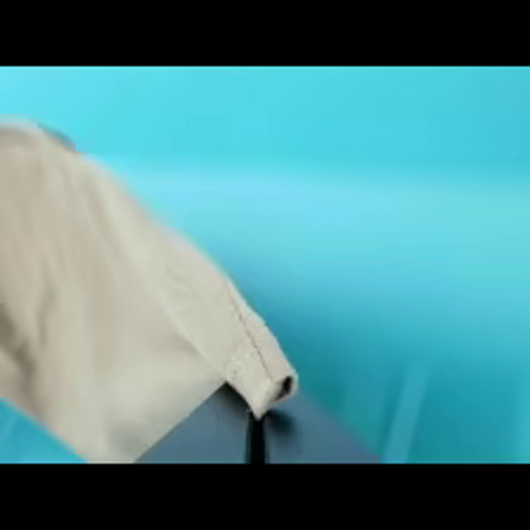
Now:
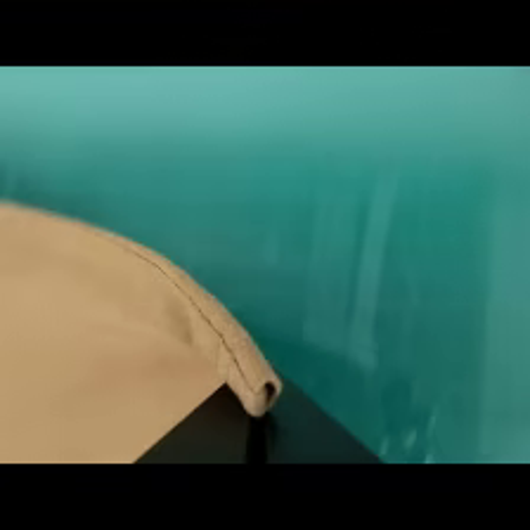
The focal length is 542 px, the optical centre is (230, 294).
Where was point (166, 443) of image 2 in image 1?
on the gripper
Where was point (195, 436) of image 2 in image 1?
on the gripper
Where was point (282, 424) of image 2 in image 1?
on the gripper
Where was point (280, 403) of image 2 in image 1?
on the gripper
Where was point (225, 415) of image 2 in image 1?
on the gripper
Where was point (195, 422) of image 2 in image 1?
on the gripper
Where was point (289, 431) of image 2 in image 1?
on the gripper
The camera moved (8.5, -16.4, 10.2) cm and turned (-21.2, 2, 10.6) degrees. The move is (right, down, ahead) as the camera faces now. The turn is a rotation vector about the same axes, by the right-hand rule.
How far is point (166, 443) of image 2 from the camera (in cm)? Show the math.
Same point in image 1: it moves with the camera, so can't triangulate
Depth ≈ 11.3 cm
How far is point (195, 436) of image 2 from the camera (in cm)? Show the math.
Same point in image 1: it moves with the camera, so can't triangulate
Depth ≈ 11.6 cm
